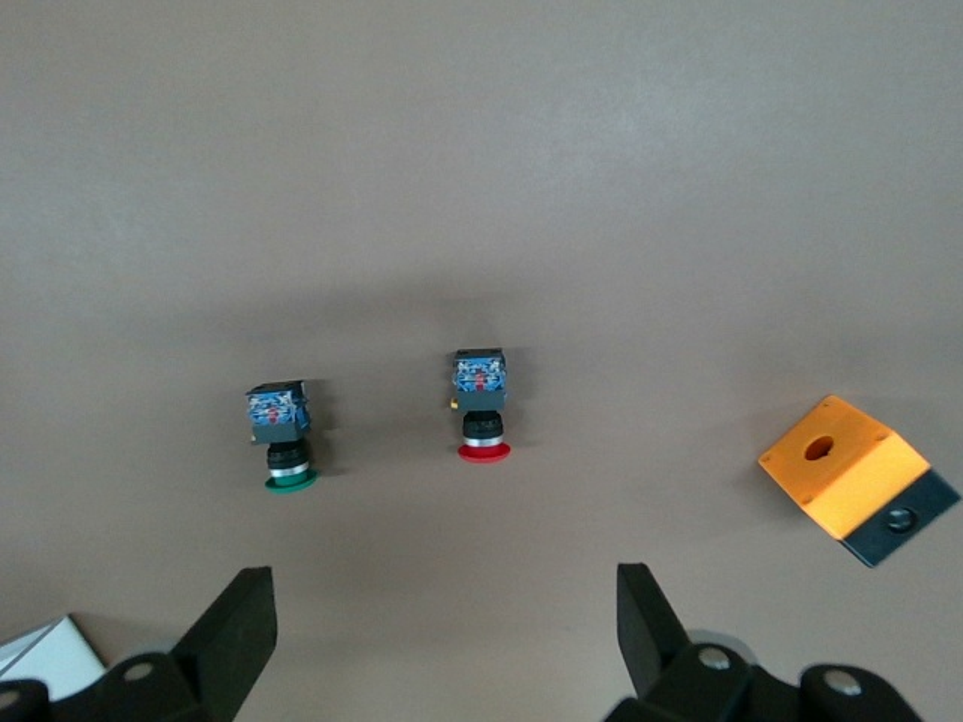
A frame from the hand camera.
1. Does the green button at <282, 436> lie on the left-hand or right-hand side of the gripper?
Relative to the gripper, the green button at <282, 436> is on the left.
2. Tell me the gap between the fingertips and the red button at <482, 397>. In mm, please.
Right now, the red button at <482, 397> is 241 mm from the gripper tips.
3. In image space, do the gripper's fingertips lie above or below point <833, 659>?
In the photo, the gripper's fingertips are above point <833, 659>.
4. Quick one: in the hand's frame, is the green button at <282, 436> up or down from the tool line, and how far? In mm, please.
The TCP, moving up or down in the tool frame to center on the green button at <282, 436>, needs to go 22 mm down.
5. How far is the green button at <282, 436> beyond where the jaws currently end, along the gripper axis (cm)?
Counting only the direction the gripper points, the green button at <282, 436> is ahead of the jaw tips by 25 cm.
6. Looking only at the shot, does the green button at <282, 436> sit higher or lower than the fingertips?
In the shot, the green button at <282, 436> appears higher than the fingertips.
